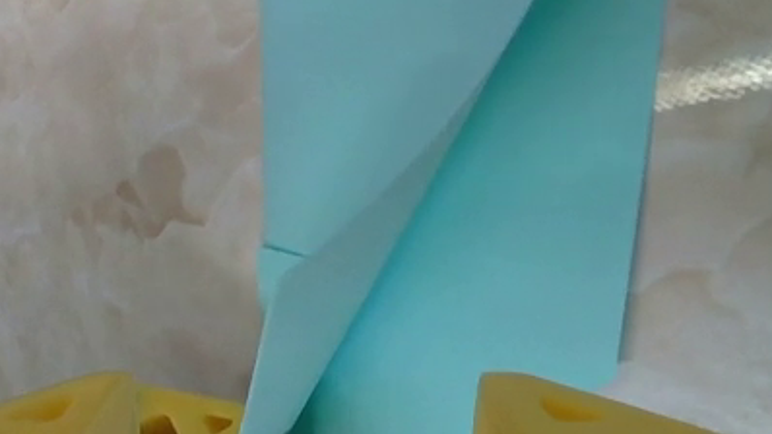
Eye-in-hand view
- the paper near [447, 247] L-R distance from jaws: right 3 centimetres
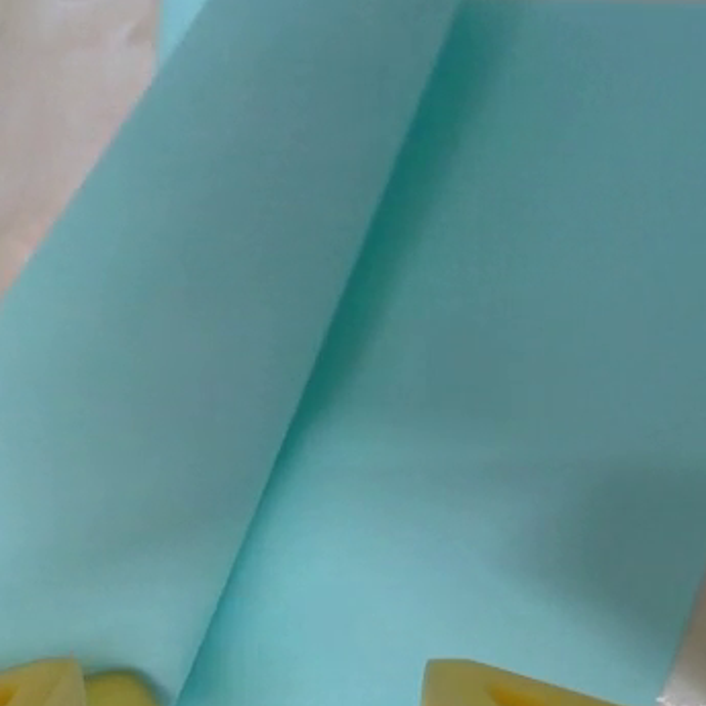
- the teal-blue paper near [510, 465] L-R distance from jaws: right 3 centimetres
